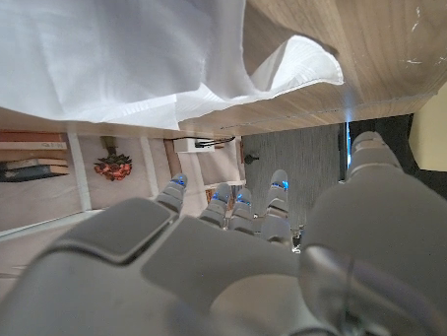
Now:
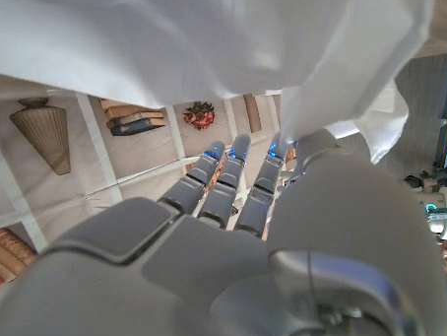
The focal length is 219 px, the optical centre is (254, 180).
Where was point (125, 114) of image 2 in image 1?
[15, 159]
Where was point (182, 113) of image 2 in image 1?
[93, 163]
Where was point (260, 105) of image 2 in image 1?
[183, 162]
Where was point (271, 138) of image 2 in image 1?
[194, 193]
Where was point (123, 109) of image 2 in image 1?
[13, 153]
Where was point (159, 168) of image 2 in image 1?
[53, 220]
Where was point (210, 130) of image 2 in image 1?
[125, 182]
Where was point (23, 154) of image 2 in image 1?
out of view
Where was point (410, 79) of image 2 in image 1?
[313, 151]
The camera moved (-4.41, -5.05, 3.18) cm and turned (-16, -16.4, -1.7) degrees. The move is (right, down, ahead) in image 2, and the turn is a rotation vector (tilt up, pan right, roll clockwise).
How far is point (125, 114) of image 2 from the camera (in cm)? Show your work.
Same point in image 1: (15, 159)
Lens distortion: small, but non-square pixels can throw off triangulation
Depth ≈ 49.0 cm
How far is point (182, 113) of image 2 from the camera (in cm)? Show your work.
Same point in image 1: (93, 163)
Lens distortion: small, but non-square pixels can throw off triangulation
Depth ≈ 57.7 cm
